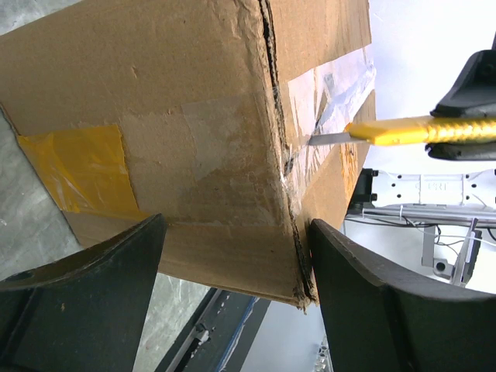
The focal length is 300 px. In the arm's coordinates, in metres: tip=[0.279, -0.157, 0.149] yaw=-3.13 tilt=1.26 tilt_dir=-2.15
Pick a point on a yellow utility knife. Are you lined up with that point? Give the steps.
Yellow utility knife: pixel (428, 129)
Spot straight below the gripper: (234, 223)
Error right in the image ~ 0.026 m
Error up in the image ~ 0.044 m
Image right, in the arm's axes = (cos(yaw), sin(yaw)) = (cos(-3.13), sin(-3.13)) = (-1.000, -0.012)
Image up, in the arm's axes = (-sin(yaw), cos(yaw)) = (0.012, -1.000)
Move = error right * image right + error up * image up = 0.026 * (-1.000, -0.012) + 0.044 * (0.012, -1.000) = (-0.025, -0.044) m
New position = tip + move = (0.279, -0.157) + (-0.025, -0.044) = (0.254, -0.201) m
Length of the move = sqrt((-0.025)**2 + (-0.044)**2) = 0.051 m
Lined up (within 0.02 m)? 0.051 >= 0.02, so no
